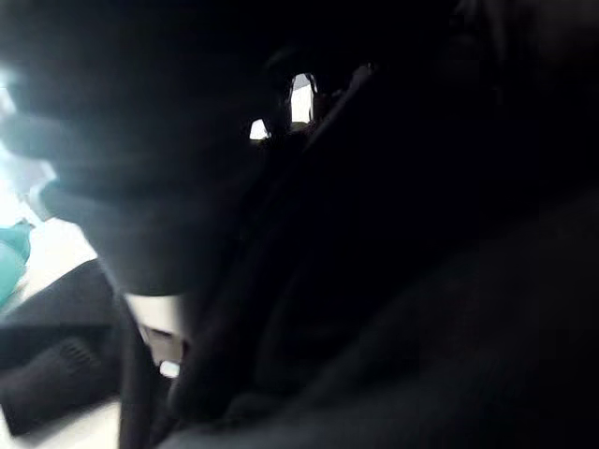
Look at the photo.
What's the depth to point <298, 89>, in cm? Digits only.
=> 10.9
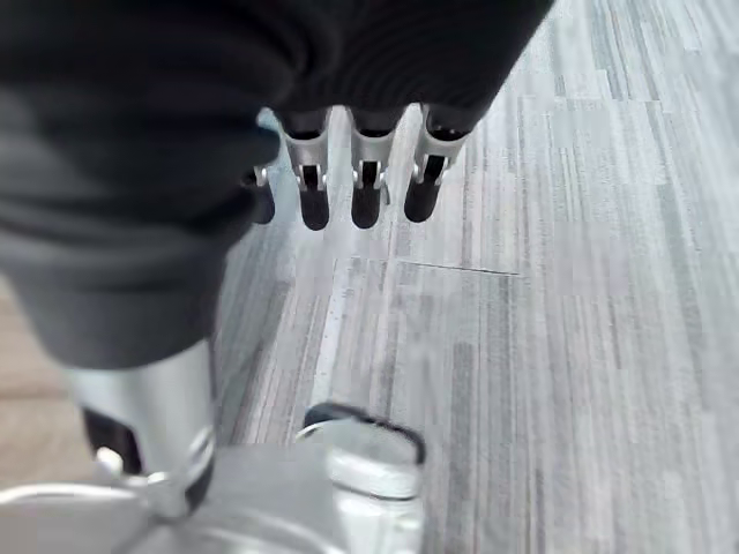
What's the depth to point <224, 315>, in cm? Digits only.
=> 63.1
